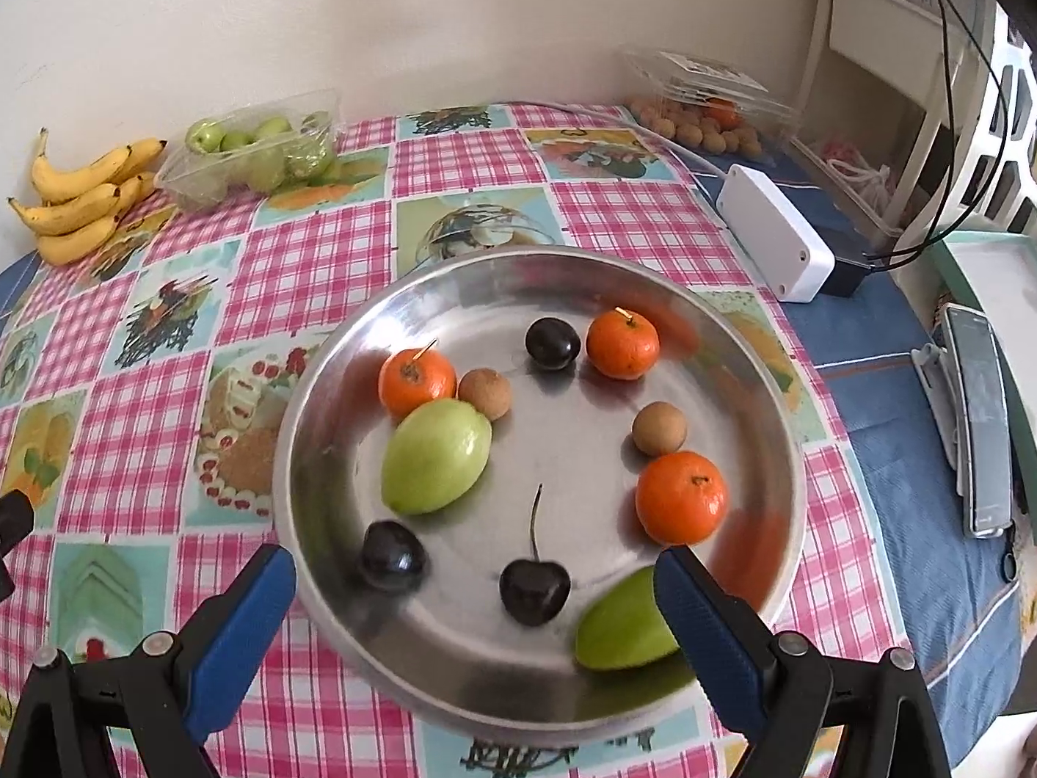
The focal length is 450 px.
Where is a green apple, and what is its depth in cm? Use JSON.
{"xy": [438, 450], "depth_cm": 17.2}
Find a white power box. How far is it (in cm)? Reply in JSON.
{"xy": [765, 222], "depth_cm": 24.2}
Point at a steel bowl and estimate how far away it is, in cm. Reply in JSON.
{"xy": [442, 649], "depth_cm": 16.1}
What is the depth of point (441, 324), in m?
0.234
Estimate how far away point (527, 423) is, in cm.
21.3
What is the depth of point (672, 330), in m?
0.216
